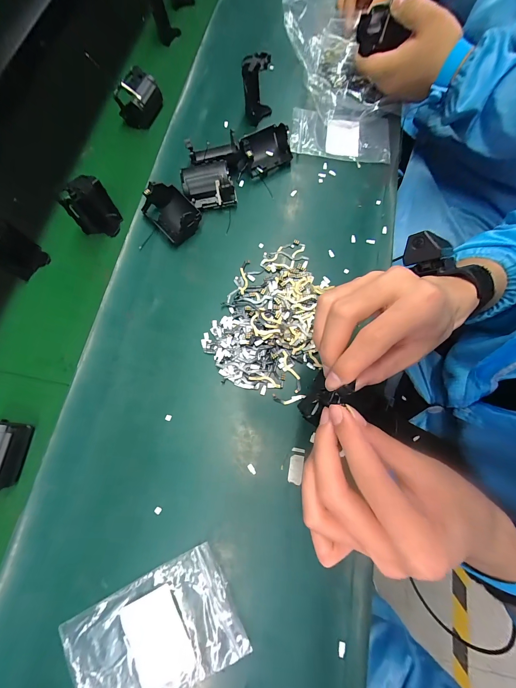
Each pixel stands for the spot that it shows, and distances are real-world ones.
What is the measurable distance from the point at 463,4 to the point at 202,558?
1023 mm

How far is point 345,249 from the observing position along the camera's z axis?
0.375 metres

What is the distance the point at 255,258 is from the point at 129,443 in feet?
0.902

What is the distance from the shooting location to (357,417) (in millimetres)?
178

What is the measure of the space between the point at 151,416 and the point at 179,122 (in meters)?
0.438

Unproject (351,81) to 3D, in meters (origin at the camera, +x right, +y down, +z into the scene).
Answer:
(0.153, -0.433, 0.447)

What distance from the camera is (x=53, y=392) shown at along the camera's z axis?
328 millimetres

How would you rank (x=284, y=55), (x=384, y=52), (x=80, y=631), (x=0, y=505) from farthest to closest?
(x=284, y=55), (x=384, y=52), (x=0, y=505), (x=80, y=631)

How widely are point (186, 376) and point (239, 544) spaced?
0.185 meters

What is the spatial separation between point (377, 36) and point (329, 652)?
2.477ft

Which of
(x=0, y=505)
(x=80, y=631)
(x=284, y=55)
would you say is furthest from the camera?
(x=284, y=55)

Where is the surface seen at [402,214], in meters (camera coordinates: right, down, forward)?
(0.300, -0.270, 0.565)

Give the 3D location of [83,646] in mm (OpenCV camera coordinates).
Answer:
(-162, 281, 253)

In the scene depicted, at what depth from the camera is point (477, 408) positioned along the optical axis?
11.35 inches

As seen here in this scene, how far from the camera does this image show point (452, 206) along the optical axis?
1.728 feet

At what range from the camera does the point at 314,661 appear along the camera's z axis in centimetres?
25.4

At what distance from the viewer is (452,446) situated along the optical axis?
379 millimetres

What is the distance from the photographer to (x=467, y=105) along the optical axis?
1.195 feet

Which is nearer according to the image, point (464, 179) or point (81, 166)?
point (81, 166)

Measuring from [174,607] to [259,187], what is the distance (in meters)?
0.511

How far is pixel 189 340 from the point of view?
337 millimetres

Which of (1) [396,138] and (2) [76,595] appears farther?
(1) [396,138]

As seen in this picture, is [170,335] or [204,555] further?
[170,335]
